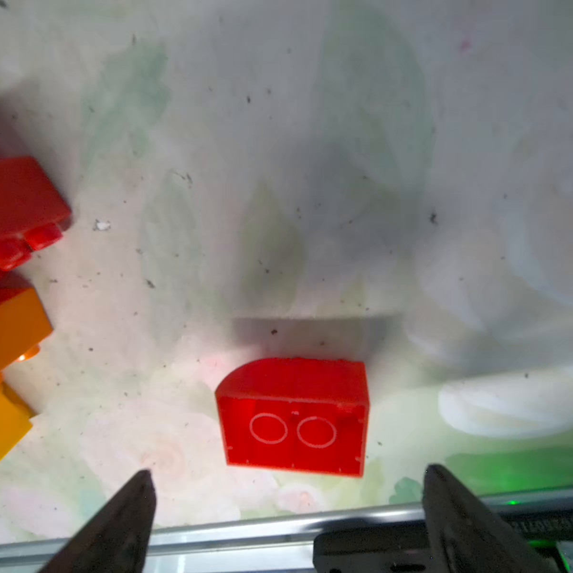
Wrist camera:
fingertip move to the lone red brick located at <294, 417>: Right: 4 mm; up: 9 mm; forward: 15 mm.
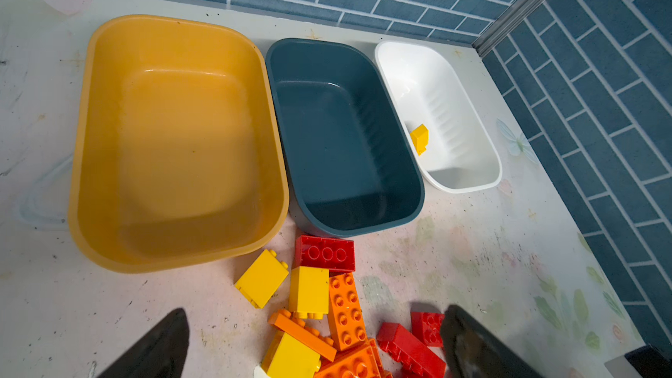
fingertip move to the yellow tub located at <90, 139>: Left: 183 mm; up: 10 mm; forward: 142 mm.
